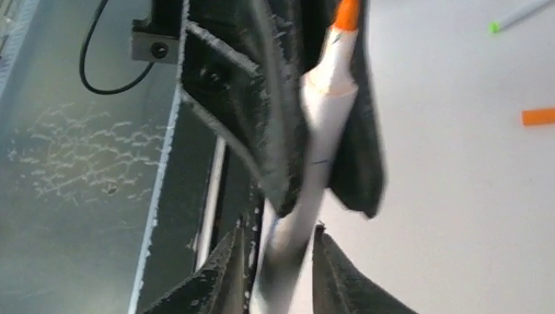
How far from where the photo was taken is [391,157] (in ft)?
1.387

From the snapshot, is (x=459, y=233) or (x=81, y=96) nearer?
(x=459, y=233)

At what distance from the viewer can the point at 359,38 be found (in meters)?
0.126

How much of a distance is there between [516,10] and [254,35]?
384 mm

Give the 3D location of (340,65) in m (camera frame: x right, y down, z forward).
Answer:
(0.016, -0.023, 0.120)

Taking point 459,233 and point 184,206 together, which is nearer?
point 459,233

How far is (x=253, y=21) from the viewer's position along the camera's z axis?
0.146 m

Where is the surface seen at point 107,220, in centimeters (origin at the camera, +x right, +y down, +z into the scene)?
(-18.7, 7.1, 51.9)

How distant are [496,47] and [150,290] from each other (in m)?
0.397

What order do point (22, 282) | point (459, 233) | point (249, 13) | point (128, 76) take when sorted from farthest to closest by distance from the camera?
1. point (128, 76)
2. point (22, 282)
3. point (459, 233)
4. point (249, 13)

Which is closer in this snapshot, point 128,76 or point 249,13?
point 249,13

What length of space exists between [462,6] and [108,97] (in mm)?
434

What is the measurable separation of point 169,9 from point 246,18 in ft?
0.116

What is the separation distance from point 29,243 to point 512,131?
1.740 feet

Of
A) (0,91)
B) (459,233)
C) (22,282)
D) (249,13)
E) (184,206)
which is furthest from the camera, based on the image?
(0,91)

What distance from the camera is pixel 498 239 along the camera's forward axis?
0.354 m

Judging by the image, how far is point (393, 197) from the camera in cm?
40.4

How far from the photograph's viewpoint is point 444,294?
1.147ft

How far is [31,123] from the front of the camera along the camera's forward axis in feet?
2.180

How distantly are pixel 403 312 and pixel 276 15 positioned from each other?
7.8cm

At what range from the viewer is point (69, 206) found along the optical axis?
55.5cm

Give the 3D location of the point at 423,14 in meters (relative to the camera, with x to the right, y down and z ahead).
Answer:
(0.148, -0.143, 0.485)

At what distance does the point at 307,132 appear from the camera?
0.378ft
